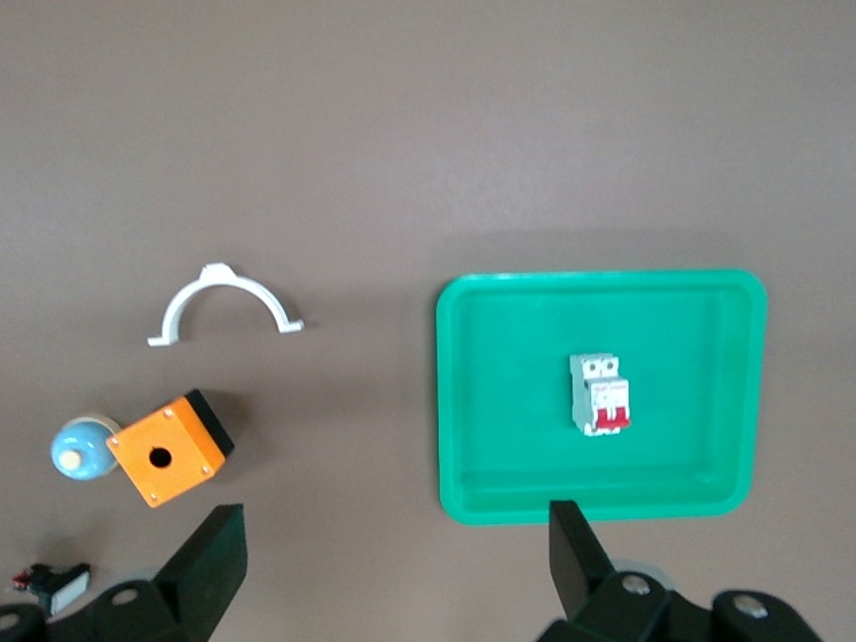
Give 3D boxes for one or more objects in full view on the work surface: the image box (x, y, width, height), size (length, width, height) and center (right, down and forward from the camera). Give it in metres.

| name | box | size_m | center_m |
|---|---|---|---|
| orange box | [106, 391, 128, 117] | [0.080, 0.078, 0.065] | [-0.246, 0.120, 0.511] |
| white plastic arch | [148, 262, 156, 84] | [0.148, 0.074, 0.021] | [-0.202, -0.019, 0.512] |

